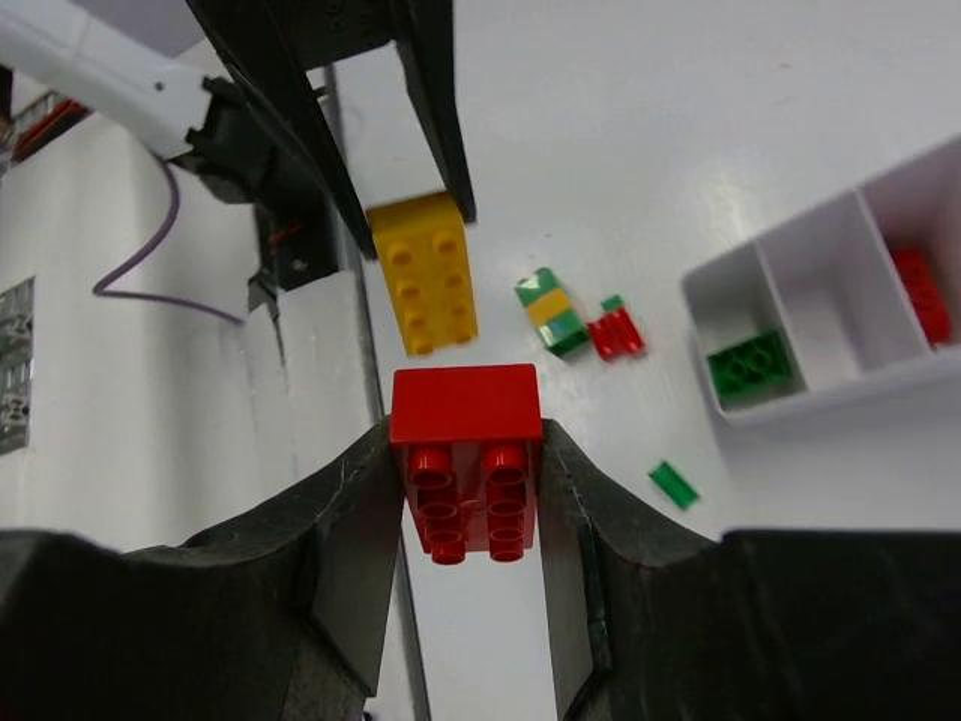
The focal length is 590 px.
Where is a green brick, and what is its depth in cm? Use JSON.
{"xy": [745, 368], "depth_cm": 37.8}
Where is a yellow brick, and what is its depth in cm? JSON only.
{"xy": [418, 233], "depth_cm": 19.4}
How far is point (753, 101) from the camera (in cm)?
44.6
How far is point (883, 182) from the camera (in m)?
0.30
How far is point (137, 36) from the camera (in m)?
0.73
